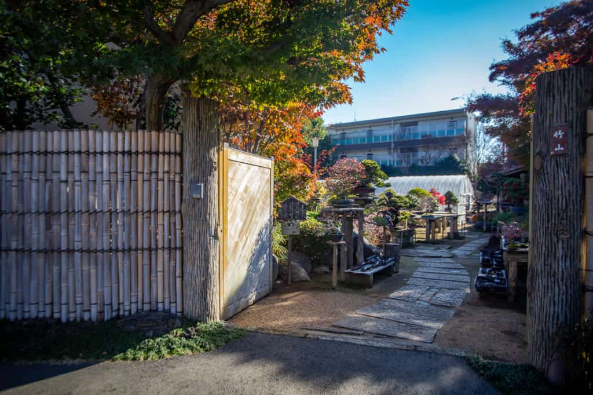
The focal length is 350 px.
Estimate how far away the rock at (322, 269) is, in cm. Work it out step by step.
Edges: (313, 270), (330, 268)
Actual size ≈ 37.8 cm
Size in the image = sqrt((330 - 313)^2 + (270 - 268)^2) = 17 px
Distance from the camera = focal length * actual size / size in the image = 350 * 37.8 / 17 = 778.2 cm
